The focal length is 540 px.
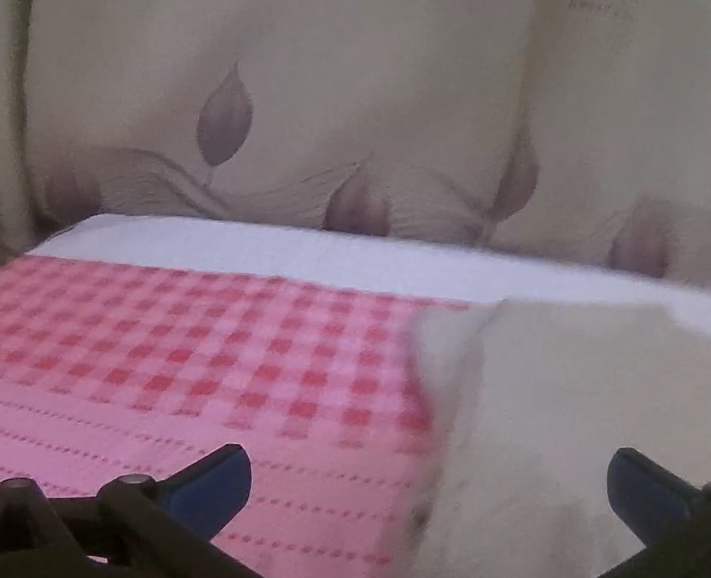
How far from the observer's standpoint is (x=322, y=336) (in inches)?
12.49

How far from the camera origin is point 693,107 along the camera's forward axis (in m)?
0.365

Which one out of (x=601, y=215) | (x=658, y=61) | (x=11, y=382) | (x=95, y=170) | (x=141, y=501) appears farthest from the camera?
(x=95, y=170)

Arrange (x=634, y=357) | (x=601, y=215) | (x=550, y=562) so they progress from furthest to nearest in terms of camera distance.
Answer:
(x=601, y=215) > (x=634, y=357) > (x=550, y=562)

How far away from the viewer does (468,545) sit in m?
0.176

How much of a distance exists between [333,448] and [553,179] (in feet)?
0.943

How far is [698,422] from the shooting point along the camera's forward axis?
233mm

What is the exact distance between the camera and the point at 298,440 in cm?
23.4

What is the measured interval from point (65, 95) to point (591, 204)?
47.1cm

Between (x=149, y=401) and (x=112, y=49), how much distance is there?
33.1 cm

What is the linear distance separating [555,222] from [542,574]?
31.9 centimetres

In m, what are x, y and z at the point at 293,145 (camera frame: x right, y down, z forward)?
(-0.056, -0.123, 0.458)

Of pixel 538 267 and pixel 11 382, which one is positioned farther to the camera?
pixel 538 267

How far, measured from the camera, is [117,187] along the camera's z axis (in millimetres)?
489

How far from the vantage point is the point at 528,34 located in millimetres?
372

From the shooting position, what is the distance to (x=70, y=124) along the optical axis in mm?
441

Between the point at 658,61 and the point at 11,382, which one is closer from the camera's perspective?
the point at 11,382

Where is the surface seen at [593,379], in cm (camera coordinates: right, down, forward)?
(12.6, 4.8, 26.8)

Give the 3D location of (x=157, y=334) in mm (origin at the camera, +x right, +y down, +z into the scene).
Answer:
(-118, 25, 308)

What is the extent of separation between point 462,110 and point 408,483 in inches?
12.03

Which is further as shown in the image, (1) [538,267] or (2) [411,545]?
(1) [538,267]

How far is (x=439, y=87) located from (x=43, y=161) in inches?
14.64

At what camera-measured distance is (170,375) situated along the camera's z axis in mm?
273
